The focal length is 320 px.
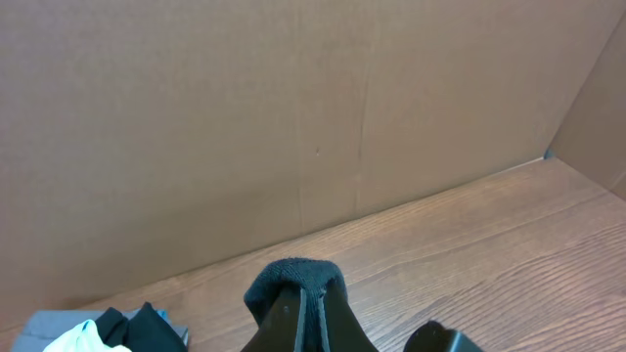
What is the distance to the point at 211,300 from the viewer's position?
65.9 centimetres

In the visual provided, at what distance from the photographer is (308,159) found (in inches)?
24.63

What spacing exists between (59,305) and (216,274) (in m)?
0.301

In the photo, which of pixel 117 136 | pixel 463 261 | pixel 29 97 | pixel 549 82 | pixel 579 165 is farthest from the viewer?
pixel 579 165

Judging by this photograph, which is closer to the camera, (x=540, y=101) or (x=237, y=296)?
(x=237, y=296)

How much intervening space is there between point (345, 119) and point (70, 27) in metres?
0.414

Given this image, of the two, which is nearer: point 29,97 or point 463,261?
point 29,97

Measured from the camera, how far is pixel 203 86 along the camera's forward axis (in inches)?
17.45

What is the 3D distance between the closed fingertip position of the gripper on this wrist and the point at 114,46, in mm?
402

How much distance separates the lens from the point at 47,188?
0.454 m

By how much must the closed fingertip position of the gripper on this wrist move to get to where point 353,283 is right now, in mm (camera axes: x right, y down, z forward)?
(85, 194, 585)

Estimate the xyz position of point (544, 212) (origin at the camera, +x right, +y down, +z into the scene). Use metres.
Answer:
(0.591, 0.093, 0.808)

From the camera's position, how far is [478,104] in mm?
719

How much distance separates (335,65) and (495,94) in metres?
0.433

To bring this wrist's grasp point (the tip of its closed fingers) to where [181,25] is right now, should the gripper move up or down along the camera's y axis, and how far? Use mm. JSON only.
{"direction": "up", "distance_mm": 215}

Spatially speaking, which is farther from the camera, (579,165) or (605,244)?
(579,165)

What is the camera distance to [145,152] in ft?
1.560

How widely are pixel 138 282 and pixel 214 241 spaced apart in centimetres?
18.3

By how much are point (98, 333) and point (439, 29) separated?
74.1cm

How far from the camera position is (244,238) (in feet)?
2.308

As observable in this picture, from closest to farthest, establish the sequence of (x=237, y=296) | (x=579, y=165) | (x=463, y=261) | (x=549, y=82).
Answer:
(x=237, y=296), (x=463, y=261), (x=549, y=82), (x=579, y=165)

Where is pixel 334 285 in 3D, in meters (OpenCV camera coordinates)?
(0.005, 0.029, 0.085)

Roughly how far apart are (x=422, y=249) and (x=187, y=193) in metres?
0.526

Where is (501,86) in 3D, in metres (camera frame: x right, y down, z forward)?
(0.421, -0.203, 0.710)

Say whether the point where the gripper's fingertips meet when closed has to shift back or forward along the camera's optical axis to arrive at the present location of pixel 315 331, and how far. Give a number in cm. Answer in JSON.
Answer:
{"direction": "back", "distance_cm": 2.0}

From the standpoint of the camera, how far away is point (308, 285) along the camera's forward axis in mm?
83

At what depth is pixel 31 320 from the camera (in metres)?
0.508
